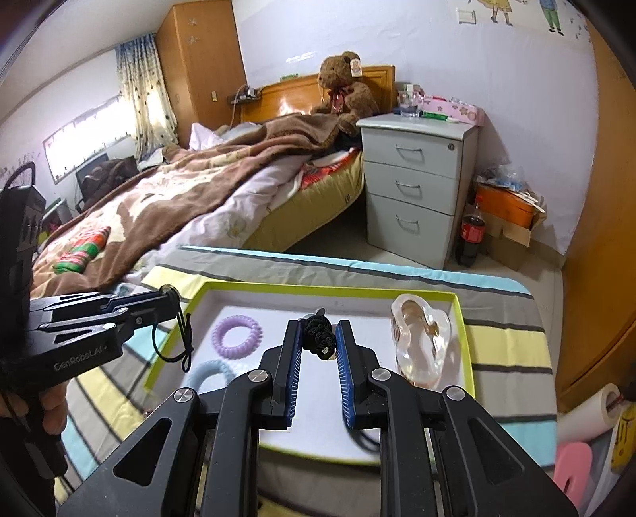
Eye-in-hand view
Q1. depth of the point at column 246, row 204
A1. 648 mm

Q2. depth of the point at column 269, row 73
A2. 1492 mm

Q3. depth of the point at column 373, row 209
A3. 1018 mm

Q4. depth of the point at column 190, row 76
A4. 1354 mm

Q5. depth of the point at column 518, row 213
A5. 740 mm

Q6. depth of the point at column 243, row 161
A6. 897 mm

